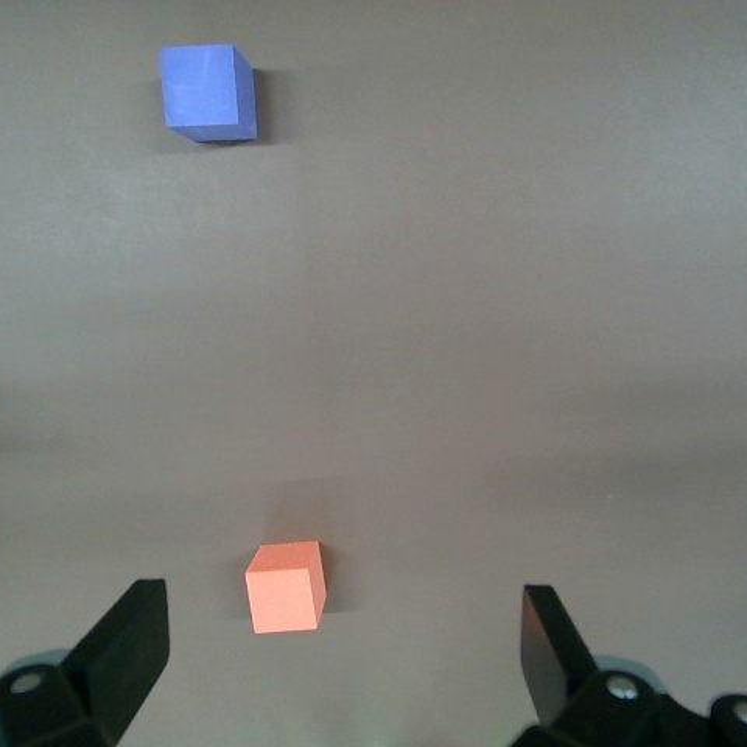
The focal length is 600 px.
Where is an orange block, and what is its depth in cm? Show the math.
Pixel: (285, 587)
Edge pixels: (283, 544), (289, 631)
Size in the image = sqrt((289 - 283)**2 + (631 - 544)**2) = 87 px
True size ~ 8.2 cm
Depth = focal length * true size / size in the image = 600 * 8.2 / 87 = 56.6 cm
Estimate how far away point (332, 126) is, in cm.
53.6
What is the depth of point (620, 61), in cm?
51.9
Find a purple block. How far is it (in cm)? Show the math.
Pixel: (209, 92)
Edge pixels: (162, 96), (254, 91)
Size in the image = sqrt((254 - 162)**2 + (96 - 91)**2) = 92 px
True size ~ 7.6 cm
Depth = focal length * true size / size in the image = 600 * 7.6 / 92 = 49.6 cm
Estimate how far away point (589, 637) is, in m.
0.625
